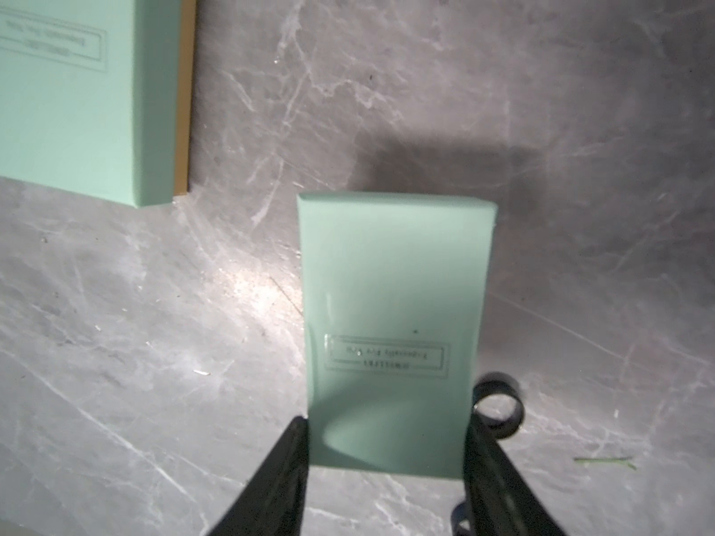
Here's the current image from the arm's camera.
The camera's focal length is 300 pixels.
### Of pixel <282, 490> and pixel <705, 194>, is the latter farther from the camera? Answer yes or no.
yes

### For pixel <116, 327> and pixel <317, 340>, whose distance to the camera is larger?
pixel <116, 327>

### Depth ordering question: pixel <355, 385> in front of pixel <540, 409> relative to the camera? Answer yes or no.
yes

